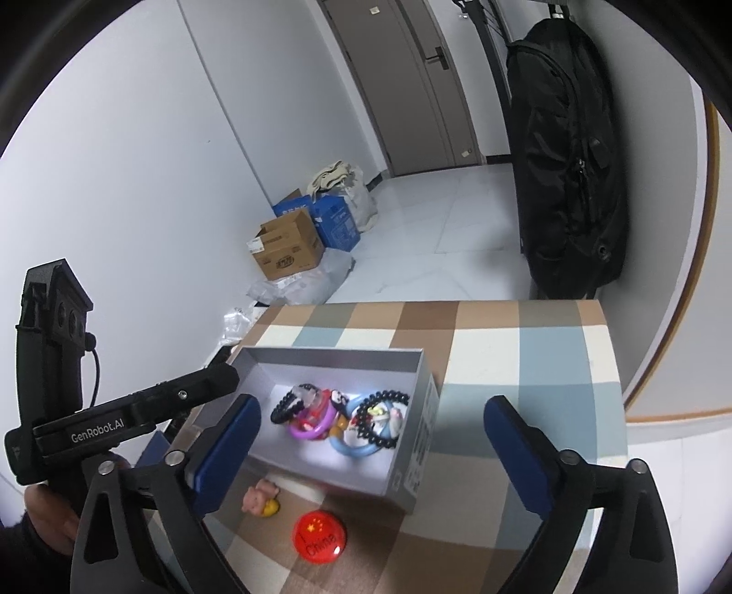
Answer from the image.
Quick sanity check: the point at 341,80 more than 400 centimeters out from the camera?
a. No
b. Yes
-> a. No
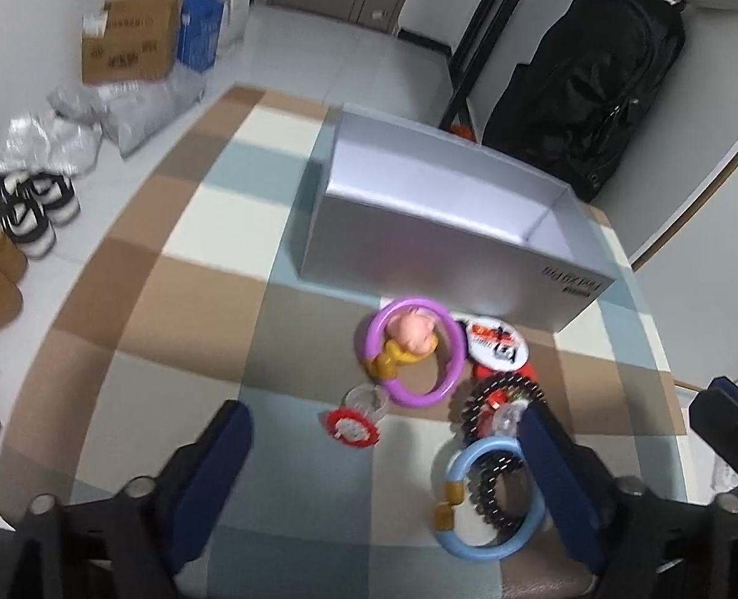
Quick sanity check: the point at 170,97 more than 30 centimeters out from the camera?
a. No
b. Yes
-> b. Yes
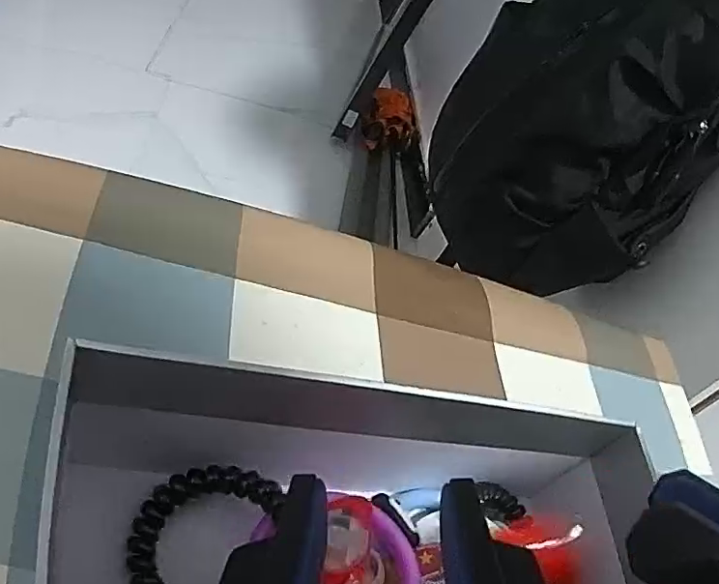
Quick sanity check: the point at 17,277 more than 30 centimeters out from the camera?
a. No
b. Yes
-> a. No
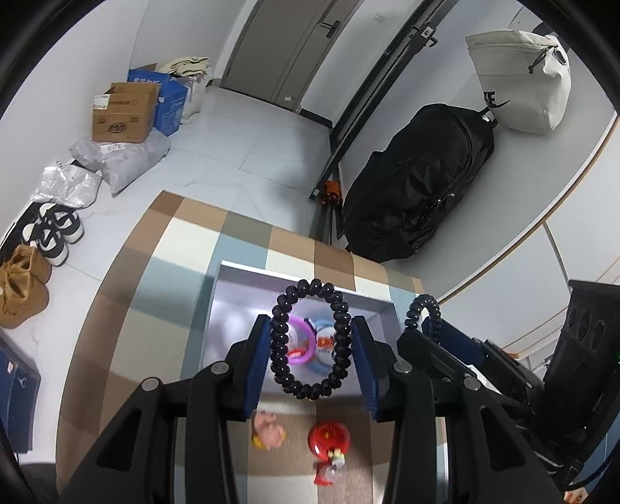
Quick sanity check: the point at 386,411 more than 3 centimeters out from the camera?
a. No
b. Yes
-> b. Yes
